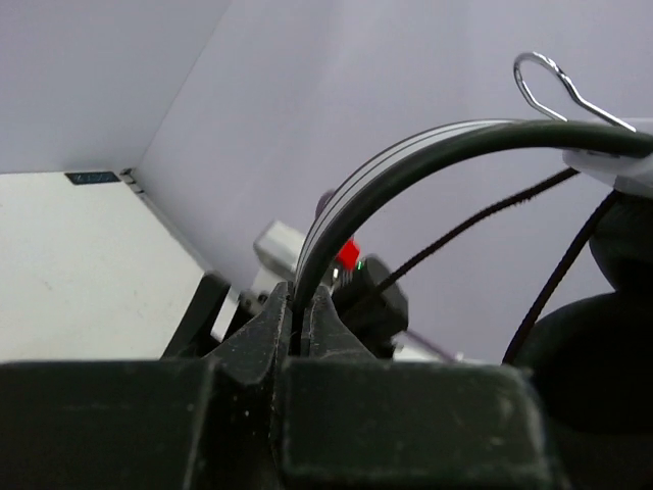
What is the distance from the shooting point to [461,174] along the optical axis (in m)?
0.654

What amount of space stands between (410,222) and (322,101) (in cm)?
26.8

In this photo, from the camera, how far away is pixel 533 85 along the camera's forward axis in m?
0.596

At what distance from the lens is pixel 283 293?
0.423 feet

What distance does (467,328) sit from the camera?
2.262 feet

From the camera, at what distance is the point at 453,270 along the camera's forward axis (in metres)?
0.683

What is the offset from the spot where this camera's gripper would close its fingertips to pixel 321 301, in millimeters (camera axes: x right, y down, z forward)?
(6, -1, -29)

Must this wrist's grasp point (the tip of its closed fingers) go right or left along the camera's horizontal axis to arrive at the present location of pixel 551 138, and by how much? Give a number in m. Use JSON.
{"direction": "right", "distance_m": 0.068}

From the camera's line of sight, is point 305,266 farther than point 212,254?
No

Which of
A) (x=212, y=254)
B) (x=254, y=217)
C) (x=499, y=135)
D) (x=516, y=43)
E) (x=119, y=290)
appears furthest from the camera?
(x=212, y=254)

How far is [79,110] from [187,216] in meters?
0.288

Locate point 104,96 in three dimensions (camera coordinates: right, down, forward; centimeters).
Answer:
(-37.1, -26.4, 68.6)

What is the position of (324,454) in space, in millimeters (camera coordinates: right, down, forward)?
(0, 15, 30)

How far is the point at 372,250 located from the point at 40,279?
533 millimetres

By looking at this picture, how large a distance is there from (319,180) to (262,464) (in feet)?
2.300

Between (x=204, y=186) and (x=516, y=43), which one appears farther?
(x=204, y=186)

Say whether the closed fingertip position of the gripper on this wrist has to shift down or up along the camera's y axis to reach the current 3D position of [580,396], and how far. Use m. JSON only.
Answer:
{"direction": "down", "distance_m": 0.040}

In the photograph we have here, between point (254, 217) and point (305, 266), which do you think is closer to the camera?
point (305, 266)

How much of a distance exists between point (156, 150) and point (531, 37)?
0.738 metres

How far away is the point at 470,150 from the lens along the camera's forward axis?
0.345ft

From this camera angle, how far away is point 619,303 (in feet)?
0.504

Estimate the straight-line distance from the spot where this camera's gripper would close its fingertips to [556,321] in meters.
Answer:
0.108

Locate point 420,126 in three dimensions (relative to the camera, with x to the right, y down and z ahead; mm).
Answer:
(170, -205, 667)

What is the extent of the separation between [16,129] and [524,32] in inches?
30.99

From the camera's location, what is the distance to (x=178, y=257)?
2.691 ft

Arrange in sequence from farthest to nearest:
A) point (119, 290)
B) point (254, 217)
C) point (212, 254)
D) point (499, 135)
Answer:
point (212, 254)
point (254, 217)
point (119, 290)
point (499, 135)

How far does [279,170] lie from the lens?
2.549ft
